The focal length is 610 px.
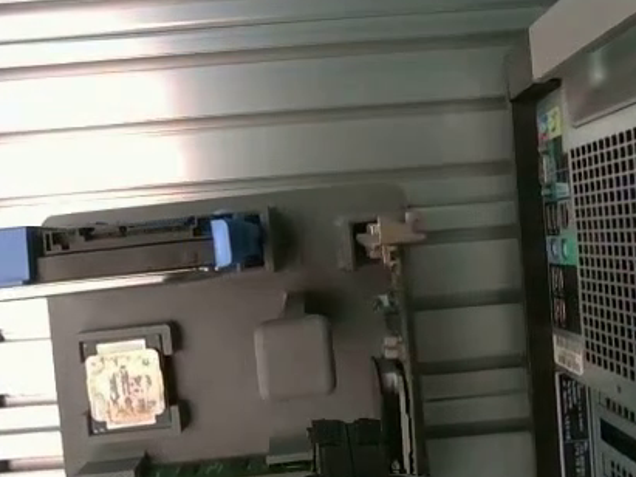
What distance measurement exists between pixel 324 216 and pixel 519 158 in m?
0.12

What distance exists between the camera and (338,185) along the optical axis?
1.224 ft

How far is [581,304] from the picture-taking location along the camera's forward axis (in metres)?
0.32

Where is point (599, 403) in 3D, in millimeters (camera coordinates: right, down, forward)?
(162, 95, 349)

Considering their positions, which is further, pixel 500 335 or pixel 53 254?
pixel 500 335

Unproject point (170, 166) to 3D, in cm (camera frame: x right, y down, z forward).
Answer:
(-9.0, -4.4, 37.1)

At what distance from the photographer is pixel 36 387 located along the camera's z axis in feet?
1.21

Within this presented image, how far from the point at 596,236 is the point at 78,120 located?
30.1 centimetres

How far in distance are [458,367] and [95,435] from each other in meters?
0.22

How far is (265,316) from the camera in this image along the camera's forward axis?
363 millimetres

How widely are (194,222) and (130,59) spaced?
199 millimetres

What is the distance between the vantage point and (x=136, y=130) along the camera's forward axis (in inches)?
14.62

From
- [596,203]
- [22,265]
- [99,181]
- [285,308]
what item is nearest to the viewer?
[22,265]

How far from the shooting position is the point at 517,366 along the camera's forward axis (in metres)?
0.38

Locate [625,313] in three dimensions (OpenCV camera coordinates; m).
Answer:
(0.138, 0.034, 0.273)

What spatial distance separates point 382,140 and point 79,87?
18.9 centimetres

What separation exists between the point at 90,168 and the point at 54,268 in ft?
0.56

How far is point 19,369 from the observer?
14.52 inches

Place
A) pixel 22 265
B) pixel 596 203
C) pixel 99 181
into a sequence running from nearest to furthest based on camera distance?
pixel 22 265 → pixel 596 203 → pixel 99 181

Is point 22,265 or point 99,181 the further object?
point 99,181

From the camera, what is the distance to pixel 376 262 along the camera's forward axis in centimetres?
36.5

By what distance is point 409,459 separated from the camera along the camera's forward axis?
0.29 m

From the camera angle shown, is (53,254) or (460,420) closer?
(53,254)
